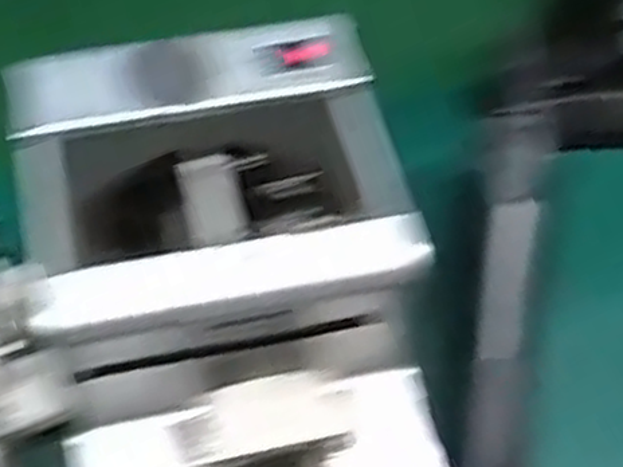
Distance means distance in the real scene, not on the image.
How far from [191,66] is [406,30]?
0.936 ft

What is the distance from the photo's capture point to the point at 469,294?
0.446 meters

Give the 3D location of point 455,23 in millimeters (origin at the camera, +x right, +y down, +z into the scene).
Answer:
(85, -124, 613)

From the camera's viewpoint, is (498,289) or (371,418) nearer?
(371,418)

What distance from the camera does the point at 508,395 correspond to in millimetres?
423

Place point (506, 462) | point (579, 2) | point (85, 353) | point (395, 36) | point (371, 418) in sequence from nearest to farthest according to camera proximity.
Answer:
point (85, 353)
point (371, 418)
point (506, 462)
point (579, 2)
point (395, 36)

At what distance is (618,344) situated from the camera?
22.73 inches

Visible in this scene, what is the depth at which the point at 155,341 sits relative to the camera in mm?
344

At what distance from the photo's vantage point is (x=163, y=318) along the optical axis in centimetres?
34.0

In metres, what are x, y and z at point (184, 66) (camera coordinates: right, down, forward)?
(-0.047, -0.062, 0.382)

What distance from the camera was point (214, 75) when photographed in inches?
15.15

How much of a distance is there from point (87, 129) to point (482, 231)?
0.179 meters

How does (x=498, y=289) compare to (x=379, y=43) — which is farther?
(x=379, y=43)

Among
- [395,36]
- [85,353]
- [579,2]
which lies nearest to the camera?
[85,353]

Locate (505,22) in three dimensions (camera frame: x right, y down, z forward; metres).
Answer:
(0.110, -0.120, 0.586)

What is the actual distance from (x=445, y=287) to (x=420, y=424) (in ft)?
0.315

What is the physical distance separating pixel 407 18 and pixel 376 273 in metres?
0.332

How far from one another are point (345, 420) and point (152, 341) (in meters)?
0.077

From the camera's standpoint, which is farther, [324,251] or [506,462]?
[506,462]

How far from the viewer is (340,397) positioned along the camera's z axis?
0.372m

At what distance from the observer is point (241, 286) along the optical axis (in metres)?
0.345

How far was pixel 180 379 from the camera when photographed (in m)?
0.379

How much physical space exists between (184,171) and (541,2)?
27.4 centimetres
